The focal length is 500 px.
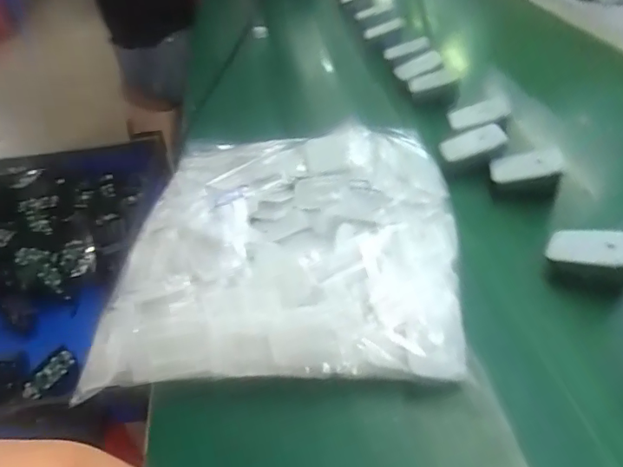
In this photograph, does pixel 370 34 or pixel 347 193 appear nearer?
pixel 347 193

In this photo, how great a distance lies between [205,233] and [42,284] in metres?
0.375

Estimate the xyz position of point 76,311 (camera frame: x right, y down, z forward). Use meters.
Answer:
(-0.329, 0.109, 0.698)

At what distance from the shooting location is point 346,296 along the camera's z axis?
0.391m

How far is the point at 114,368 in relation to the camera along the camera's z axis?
1.235 feet

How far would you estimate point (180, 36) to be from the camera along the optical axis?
3.929 feet

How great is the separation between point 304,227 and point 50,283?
0.410 metres

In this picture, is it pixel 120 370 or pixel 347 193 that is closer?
pixel 120 370

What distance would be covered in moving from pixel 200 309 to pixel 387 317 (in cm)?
14.5

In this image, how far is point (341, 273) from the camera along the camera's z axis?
40.7cm

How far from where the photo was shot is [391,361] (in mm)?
358

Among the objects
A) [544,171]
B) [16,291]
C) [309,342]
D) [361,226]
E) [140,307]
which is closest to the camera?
[309,342]

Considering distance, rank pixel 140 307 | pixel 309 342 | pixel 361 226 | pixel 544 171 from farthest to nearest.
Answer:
1. pixel 544 171
2. pixel 361 226
3. pixel 140 307
4. pixel 309 342

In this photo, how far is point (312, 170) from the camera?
0.537 meters

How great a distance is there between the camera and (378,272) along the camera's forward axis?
0.405 m

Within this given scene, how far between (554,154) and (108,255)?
0.569m

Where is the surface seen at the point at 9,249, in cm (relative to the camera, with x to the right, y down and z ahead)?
(-45.6, 2.4, 74.9)

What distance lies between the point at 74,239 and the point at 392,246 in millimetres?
545

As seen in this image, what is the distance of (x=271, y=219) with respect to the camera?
511 millimetres

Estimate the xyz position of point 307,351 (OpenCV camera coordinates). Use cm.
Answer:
(-0.3, 8.5, 36.5)

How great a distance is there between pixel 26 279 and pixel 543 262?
0.653 m

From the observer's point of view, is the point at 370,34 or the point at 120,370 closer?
the point at 120,370

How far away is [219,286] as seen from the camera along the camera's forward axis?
410mm
